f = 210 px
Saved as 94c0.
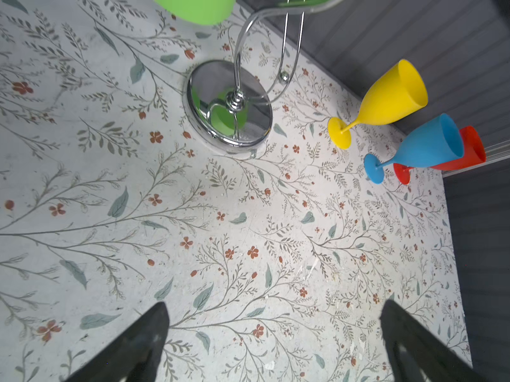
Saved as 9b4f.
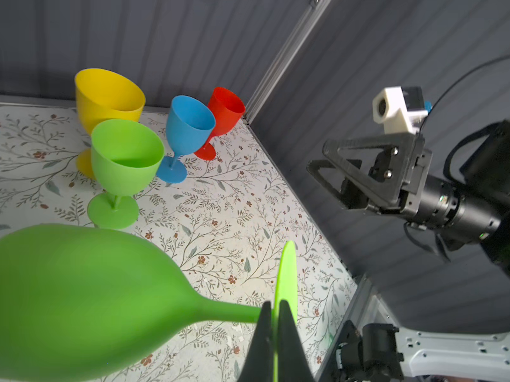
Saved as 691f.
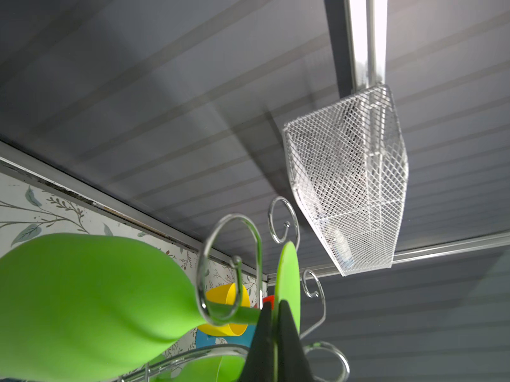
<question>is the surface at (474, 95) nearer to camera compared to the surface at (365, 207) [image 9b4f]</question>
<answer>Nope</answer>
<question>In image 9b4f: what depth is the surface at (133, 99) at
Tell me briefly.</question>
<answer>Its depth is about 38 cm.</answer>
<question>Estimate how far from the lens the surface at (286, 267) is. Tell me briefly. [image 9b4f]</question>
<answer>Maybe 11 cm.</answer>
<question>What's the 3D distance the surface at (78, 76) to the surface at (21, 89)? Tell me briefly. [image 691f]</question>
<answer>Estimated: 7 cm.</answer>
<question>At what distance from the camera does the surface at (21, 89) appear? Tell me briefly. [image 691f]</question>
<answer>The surface at (21, 89) sits about 27 cm away.</answer>
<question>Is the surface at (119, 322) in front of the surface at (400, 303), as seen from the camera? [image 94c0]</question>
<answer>Yep</answer>
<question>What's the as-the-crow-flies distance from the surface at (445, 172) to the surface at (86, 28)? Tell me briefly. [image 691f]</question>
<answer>Roughly 57 cm.</answer>
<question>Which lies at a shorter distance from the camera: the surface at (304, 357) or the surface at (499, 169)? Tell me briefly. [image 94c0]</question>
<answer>The surface at (304, 357) is in front.</answer>
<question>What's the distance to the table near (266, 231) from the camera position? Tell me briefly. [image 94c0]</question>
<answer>It's roughly 33 cm from the lens.</answer>
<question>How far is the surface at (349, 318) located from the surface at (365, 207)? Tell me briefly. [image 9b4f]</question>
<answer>It's about 47 cm.</answer>
